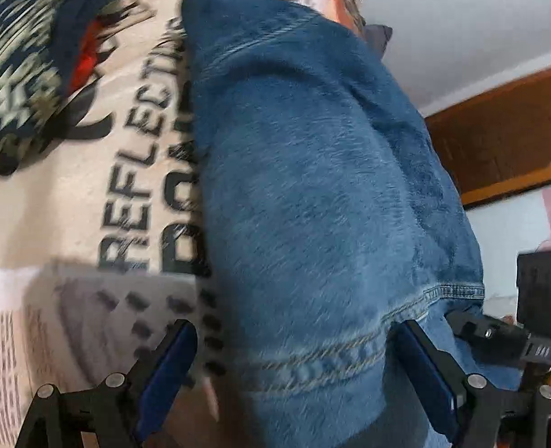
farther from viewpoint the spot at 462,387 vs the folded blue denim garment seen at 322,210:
the folded blue denim garment seen at 322,210
